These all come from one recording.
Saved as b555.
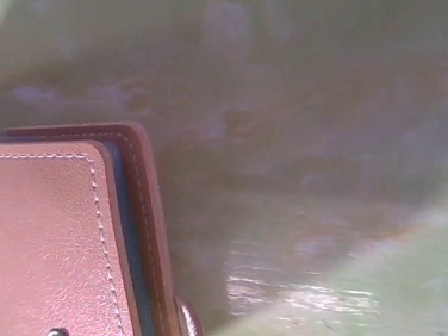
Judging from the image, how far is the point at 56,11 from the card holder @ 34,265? 0.070 m
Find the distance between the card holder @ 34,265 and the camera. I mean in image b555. 0.120 m
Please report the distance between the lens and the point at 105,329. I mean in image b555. 0.118 m
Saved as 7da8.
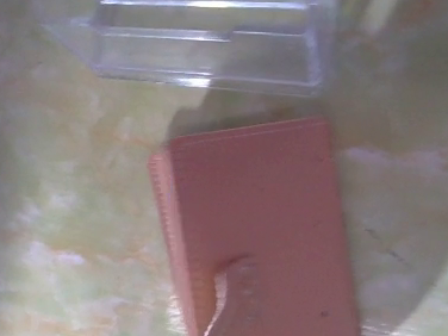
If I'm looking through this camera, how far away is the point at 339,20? 0.184 m
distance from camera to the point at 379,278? 0.190 m
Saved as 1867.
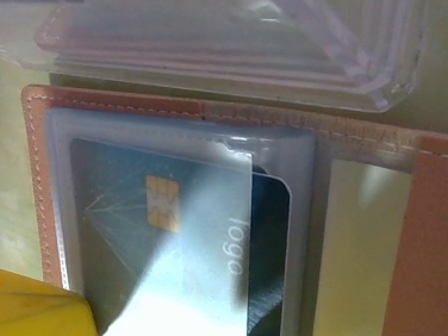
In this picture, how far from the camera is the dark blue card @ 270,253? 0.080 m
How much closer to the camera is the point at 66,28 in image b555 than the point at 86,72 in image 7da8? 0.091 m
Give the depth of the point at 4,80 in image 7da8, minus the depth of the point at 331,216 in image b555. 0.101 m
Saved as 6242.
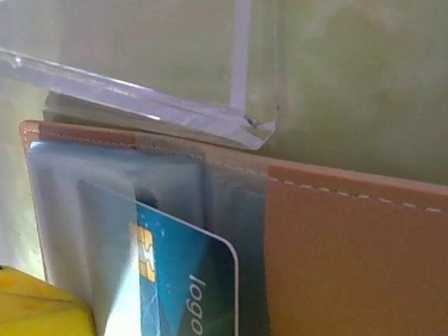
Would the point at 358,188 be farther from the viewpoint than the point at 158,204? Nope
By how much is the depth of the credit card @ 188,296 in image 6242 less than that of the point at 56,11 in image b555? 0.045 m
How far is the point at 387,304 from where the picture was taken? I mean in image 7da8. 0.191 m
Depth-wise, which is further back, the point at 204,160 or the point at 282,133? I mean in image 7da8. The point at 282,133
